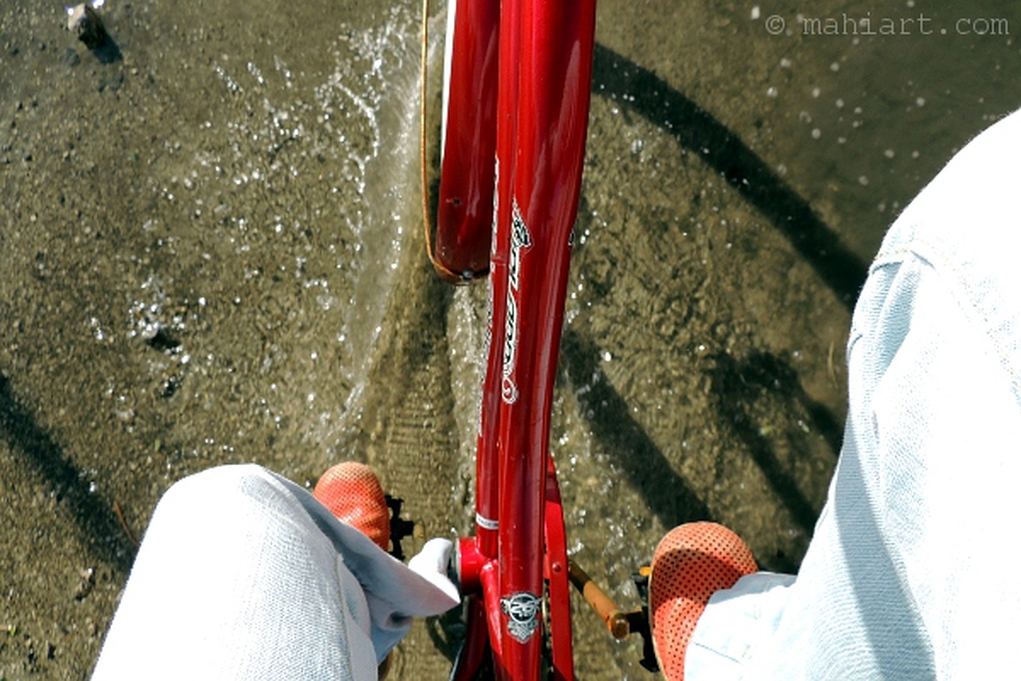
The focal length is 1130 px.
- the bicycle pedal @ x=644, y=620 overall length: 10.0cm
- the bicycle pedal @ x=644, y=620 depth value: 113.0cm
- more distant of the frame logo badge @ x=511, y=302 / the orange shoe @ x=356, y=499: The orange shoe
